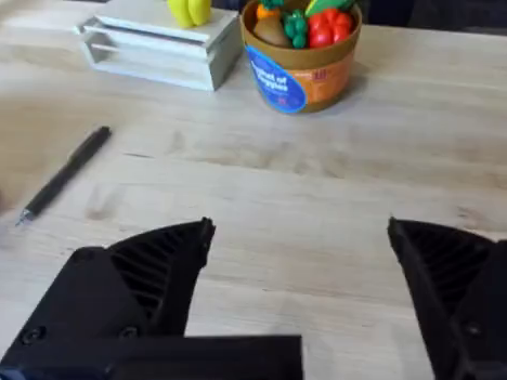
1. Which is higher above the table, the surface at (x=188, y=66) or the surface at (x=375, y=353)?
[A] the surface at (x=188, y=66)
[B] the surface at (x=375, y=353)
A
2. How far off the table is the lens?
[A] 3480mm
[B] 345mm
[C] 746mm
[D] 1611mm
B
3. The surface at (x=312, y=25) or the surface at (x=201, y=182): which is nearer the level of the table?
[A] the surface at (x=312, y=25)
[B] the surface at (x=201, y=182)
B
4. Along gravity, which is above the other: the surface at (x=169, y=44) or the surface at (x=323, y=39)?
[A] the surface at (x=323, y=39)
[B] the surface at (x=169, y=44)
A
